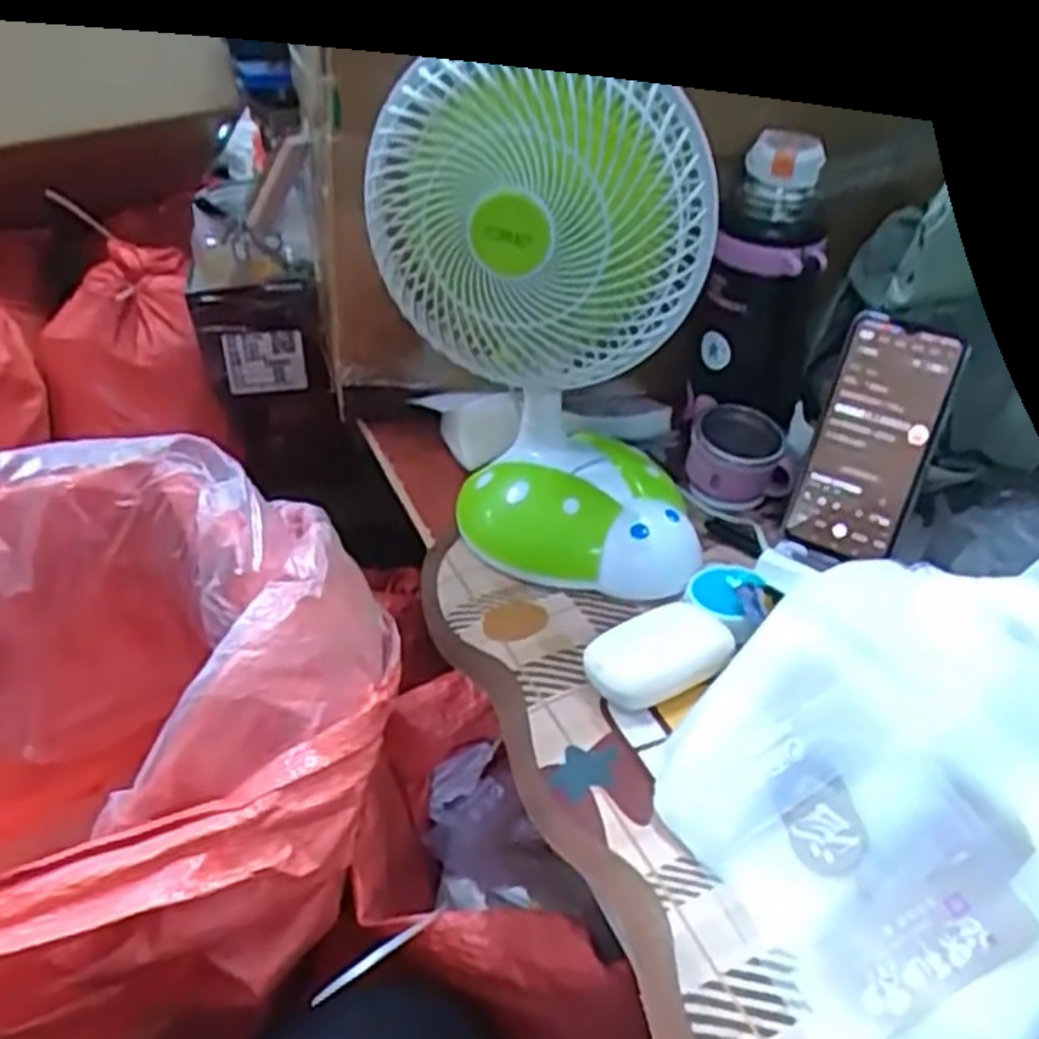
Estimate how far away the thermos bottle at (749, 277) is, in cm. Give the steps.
Edge pixels: (798, 132), (739, 405)
Physical size across the line of sight ≈ 21.0 cm
Size in the image = √((798 - 739)² + (405 - 132)²) = 279 px
Focal length ≈ 950 px
Depth = focal length × physical size / size in the image = 950 × 21.0 / 279 = 71.5 cm
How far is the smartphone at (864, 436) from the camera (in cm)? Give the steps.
Edge pixels: (917, 325), (835, 559)
Physical size across the line of sight ≈ 16.3 cm
Size in the image = √((917 - 835)² + (559 - 325)²) = 248 px
Depth = focal length × physical size / size in the image = 950 × 16.3 / 248 = 62.4 cm
